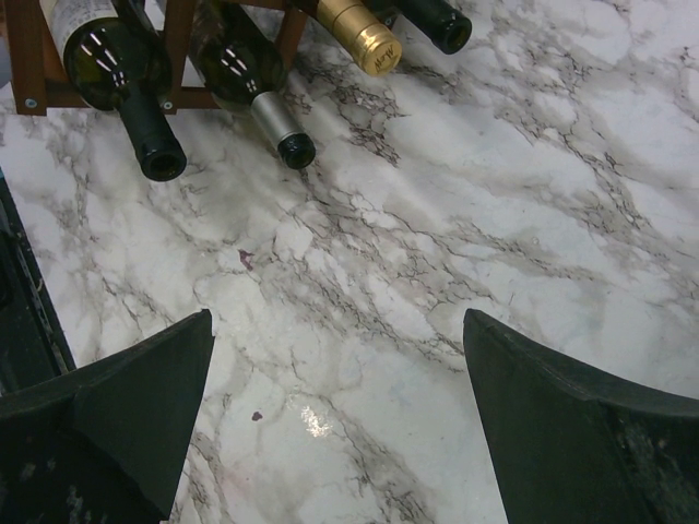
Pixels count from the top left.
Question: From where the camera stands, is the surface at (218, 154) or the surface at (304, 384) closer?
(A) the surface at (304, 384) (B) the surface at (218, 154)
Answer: (A)

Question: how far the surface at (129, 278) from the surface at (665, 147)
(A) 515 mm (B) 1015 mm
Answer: (A)

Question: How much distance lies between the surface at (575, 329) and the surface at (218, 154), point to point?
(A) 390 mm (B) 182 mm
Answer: (A)

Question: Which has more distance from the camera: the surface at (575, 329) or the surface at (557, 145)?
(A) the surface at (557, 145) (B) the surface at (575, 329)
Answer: (A)

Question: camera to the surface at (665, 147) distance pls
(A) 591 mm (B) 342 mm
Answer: (B)

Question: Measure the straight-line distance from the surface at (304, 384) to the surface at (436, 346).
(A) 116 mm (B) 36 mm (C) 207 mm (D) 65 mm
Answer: (A)

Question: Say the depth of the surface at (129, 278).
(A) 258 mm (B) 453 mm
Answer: (B)

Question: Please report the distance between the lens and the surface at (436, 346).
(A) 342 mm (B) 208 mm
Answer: (A)

